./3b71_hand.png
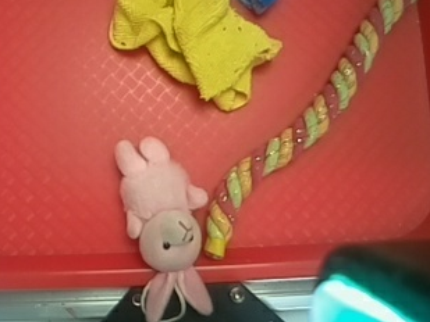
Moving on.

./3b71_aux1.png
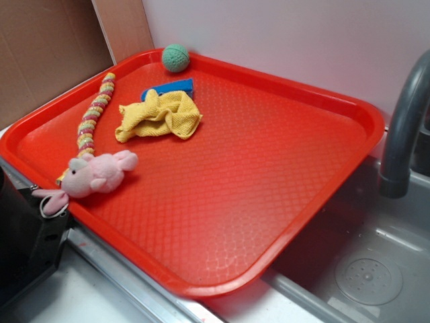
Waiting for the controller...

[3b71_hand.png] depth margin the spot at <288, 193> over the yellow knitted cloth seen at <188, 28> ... 4.2 centimeters
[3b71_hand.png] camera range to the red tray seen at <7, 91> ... 27.9 centimeters
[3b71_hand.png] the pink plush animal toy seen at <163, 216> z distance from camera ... 25.2 centimeters
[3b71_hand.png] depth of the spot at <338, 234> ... 30.4 centimeters
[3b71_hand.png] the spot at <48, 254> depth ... 27.5 centimeters
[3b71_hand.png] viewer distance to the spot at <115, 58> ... 28.9 centimeters
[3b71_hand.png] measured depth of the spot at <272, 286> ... 29.2 centimeters
